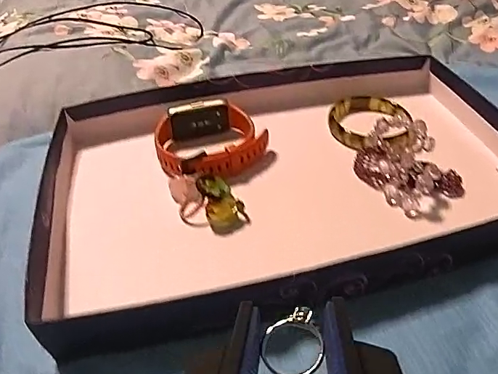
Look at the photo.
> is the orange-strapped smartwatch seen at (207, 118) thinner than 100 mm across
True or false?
True
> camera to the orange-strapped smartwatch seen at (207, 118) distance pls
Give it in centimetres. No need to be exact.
Around 30 cm
